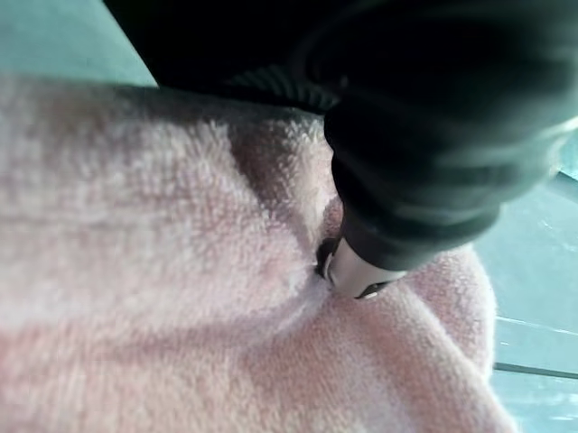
<question>If I'm looking through this camera, how far away is the surface at <171, 353> (centimetres)? Answer in a sentence.</question>
<answer>That's 10.9 centimeters.</answer>
<question>depth of the surface at <110, 218>
Report lengths in centimetres. Tell me briefly.</question>
<answer>10.6 centimeters from the camera.</answer>
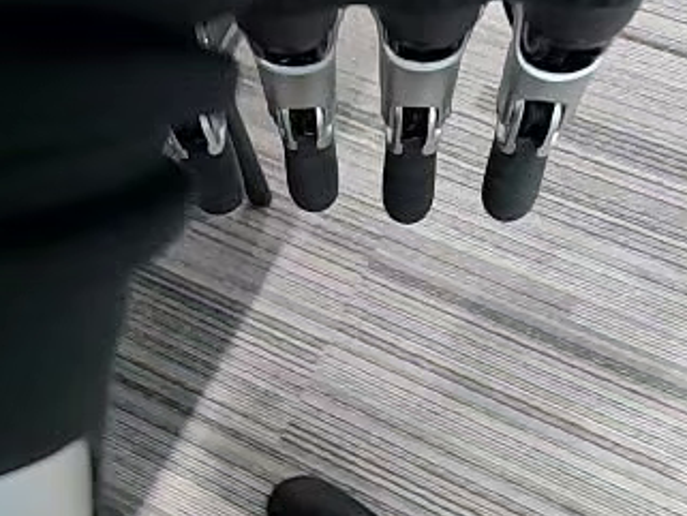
<question>If I'm looking through this camera, how far away is the surface at <153, 253> (centimetres)? Answer in a sentence.</question>
<answer>That's 7.3 centimeters.</answer>
<question>depth of the surface at <174, 178>
Report lengths in centimetres. Tell me briefly.</question>
<answer>7.1 centimeters from the camera.</answer>
